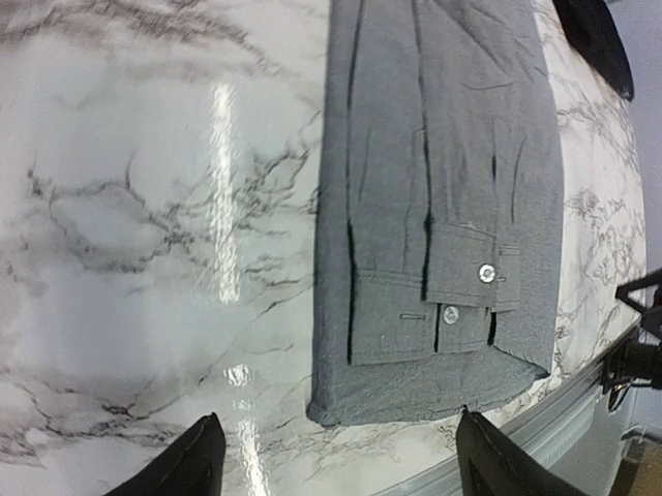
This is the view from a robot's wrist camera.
> How far ahead of your fingertips is the grey cloth at (442, 169), counting only the way the gripper faces?
[A] 15.8 centimeters [B] 31.2 centimeters
[A] 15.8 centimeters
> What side-to-side motion aligns the claw with the grey cloth at (442, 169)?
[A] right: 6.7 centimeters [B] left: 6.7 centimeters
[A] right: 6.7 centimeters
> Is the grey cloth at (442, 169) higher or lower than the gripper's aim point in the wrist camera, and by what distance?
[A] up: 4.7 centimeters [B] down: 4.7 centimeters
[A] up: 4.7 centimeters
